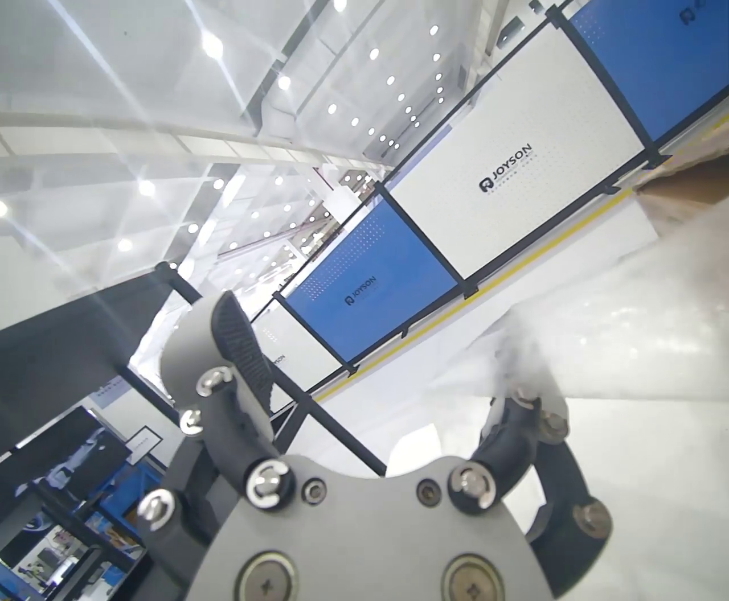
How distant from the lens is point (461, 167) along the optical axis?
1949 millimetres

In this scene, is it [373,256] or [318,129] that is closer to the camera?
[373,256]

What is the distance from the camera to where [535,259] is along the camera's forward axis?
75.34 inches

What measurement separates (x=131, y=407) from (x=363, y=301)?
2496 mm

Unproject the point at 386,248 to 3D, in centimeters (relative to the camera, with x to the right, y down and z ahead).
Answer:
(11.9, -44.8, 235.0)

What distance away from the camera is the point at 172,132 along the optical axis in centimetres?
340.9

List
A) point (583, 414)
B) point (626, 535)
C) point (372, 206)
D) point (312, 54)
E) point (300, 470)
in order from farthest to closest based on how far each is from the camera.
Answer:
point (312, 54) → point (372, 206) → point (583, 414) → point (626, 535) → point (300, 470)

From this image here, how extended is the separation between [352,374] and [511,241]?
77.89 inches

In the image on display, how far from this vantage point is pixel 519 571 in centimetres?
4.6

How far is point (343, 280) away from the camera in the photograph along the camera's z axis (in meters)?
2.588

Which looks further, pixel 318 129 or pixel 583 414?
pixel 318 129

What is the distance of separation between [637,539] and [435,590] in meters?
0.200

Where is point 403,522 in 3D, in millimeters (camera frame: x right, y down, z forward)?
(6, 45, 53)

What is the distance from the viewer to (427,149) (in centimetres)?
198.2

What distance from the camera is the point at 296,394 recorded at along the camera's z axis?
512 millimetres

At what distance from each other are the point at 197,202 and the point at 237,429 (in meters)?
5.319

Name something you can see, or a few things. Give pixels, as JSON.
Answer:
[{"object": "clear crinkled film", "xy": [603, 324]}]

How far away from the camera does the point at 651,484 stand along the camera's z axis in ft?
0.509
